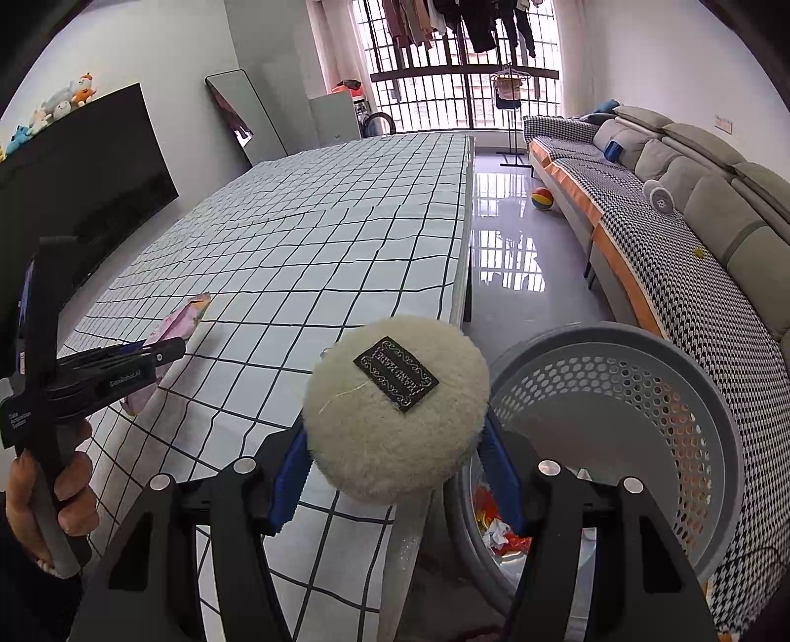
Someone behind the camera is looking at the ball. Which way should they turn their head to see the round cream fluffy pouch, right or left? left
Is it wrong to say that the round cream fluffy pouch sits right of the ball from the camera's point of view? yes
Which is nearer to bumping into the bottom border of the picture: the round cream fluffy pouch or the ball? the round cream fluffy pouch
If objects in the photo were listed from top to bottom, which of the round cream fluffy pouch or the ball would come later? the round cream fluffy pouch
